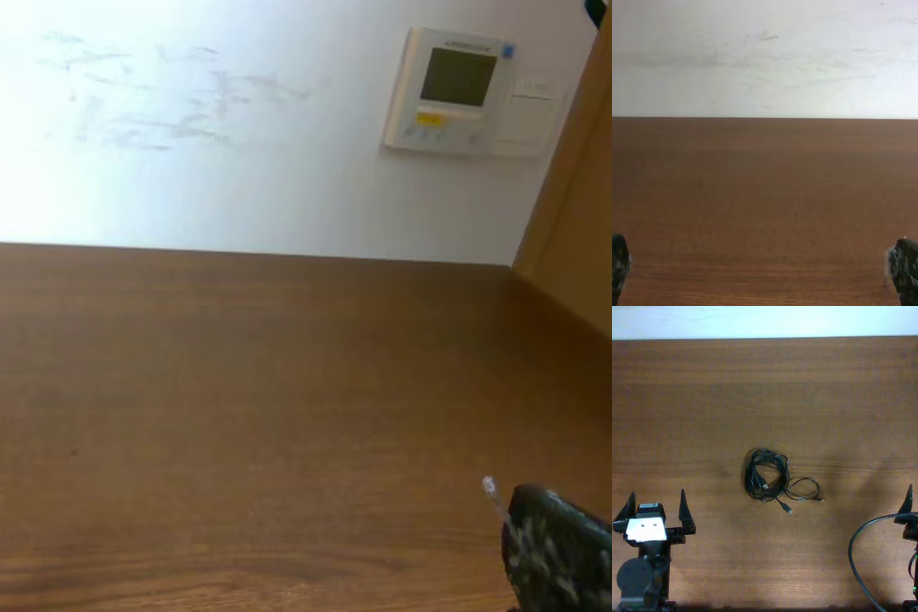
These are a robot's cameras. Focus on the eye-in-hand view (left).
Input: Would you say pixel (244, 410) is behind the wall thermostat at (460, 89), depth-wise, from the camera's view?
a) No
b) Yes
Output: a
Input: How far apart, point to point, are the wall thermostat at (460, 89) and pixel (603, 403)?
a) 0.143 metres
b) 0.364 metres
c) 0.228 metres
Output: b
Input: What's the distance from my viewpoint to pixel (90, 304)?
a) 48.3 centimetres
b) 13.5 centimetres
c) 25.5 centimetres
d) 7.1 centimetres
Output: a
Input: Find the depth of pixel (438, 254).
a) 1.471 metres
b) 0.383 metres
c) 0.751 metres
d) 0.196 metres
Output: c
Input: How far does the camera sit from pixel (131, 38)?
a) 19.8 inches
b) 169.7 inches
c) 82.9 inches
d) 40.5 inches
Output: a
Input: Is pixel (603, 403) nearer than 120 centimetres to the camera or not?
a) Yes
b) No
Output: a
